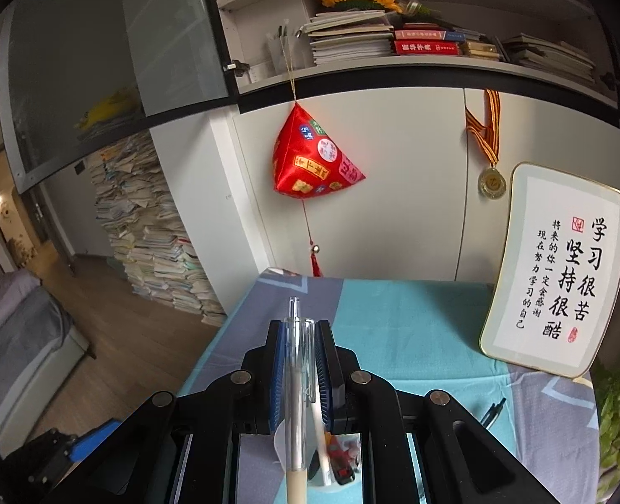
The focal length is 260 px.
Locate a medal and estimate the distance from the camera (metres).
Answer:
(492, 182), 0.427 metres

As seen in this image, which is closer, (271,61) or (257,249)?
(271,61)

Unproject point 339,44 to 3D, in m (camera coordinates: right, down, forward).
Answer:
(0.071, -0.457, 0.432)

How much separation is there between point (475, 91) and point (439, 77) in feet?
0.254

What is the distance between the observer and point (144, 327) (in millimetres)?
1167

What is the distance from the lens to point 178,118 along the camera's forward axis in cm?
39.4

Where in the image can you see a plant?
[616,415]

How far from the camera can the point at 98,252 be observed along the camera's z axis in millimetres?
2108

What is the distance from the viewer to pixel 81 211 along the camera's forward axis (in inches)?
73.42

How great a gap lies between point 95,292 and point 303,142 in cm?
216.6

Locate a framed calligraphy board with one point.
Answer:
(553, 276)

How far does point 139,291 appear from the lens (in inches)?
54.06

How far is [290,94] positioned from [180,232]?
2.210ft

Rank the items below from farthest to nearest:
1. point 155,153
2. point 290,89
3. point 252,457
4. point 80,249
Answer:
point 80,249
point 155,153
point 290,89
point 252,457

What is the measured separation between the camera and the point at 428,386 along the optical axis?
250mm

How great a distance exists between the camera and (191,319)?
46.21 inches

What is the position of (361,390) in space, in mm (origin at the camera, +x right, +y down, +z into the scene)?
(16, 42, 70)

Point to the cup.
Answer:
(326, 465)

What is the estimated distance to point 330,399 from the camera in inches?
2.77

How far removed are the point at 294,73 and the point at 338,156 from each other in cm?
22.4
